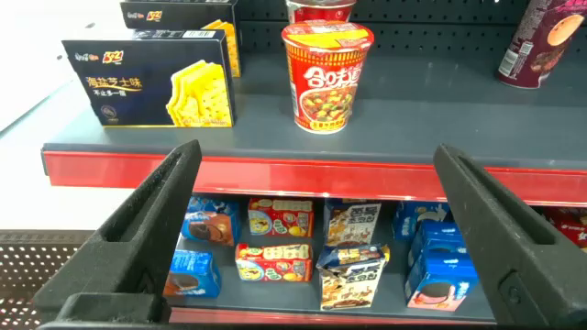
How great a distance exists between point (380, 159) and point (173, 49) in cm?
23.7

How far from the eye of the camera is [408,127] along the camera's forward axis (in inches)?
13.02

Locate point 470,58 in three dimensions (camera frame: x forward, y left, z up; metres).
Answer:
(0.503, -0.300, 0.189)

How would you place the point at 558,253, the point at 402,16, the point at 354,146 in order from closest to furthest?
the point at 558,253 → the point at 354,146 → the point at 402,16

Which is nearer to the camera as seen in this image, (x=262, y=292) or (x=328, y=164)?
(x=328, y=164)

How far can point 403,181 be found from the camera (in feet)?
1.022

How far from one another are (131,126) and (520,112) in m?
0.486

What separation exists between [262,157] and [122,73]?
0.590ft

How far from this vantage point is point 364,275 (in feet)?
1.709

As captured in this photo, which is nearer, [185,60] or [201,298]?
[185,60]

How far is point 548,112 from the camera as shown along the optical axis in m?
0.384

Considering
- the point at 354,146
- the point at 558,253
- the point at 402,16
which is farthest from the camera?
the point at 402,16

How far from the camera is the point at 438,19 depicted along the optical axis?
0.489 meters

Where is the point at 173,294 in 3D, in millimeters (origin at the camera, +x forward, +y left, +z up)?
(581, 232, -243)

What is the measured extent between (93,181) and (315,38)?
29.2cm

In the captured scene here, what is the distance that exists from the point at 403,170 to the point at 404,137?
0.037 metres

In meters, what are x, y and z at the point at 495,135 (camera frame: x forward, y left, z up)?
(0.334, -0.227, 0.039)

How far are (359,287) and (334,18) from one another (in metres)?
0.445

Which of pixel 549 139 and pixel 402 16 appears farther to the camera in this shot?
pixel 402 16

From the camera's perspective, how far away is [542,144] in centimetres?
32.6

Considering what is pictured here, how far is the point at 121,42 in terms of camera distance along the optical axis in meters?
0.302

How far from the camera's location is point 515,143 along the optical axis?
324mm

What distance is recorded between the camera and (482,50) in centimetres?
51.5
